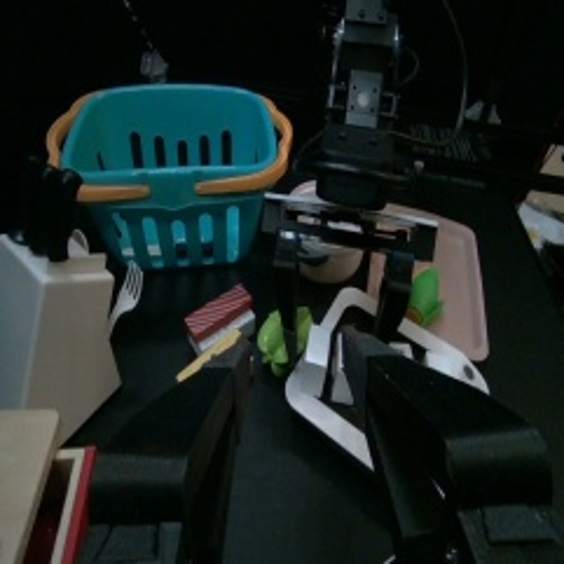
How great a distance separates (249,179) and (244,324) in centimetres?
11.0

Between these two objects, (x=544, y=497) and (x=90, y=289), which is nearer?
(x=544, y=497)

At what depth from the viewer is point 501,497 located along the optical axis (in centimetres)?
7.2

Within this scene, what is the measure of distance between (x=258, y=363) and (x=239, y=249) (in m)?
0.117

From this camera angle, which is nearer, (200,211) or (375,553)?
(375,553)

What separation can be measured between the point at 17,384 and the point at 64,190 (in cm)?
11.2

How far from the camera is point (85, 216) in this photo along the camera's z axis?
0.462 metres

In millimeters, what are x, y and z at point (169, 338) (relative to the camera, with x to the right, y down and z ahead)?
(-118, 44, 384)

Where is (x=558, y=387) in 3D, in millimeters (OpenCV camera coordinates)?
(284, 81, 376)

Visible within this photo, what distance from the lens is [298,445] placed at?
326mm

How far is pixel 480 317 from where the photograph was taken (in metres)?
0.409

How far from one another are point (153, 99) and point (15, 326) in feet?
0.943

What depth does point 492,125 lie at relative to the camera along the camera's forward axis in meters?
0.652

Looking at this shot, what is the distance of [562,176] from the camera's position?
599mm

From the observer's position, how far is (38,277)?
25.4 centimetres

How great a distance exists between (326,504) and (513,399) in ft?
0.689

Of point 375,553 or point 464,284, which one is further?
point 464,284

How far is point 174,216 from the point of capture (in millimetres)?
384

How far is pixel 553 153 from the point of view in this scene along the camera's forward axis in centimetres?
66.8

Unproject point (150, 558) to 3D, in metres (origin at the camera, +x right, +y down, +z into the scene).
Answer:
(-0.025, 0.040, 0.069)

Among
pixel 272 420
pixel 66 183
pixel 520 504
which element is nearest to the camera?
pixel 520 504

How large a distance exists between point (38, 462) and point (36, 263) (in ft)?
0.382

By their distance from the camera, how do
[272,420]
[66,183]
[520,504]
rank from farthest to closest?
[272,420] > [66,183] > [520,504]
